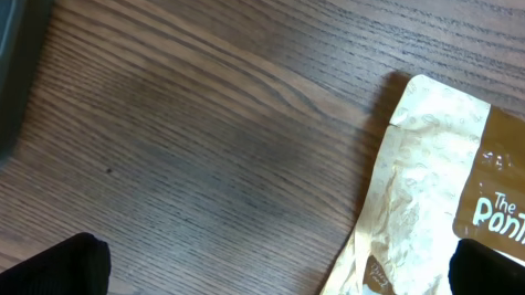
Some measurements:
The tan Pantree snack bag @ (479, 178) lies roughly 0.126 metres from the fingertips.
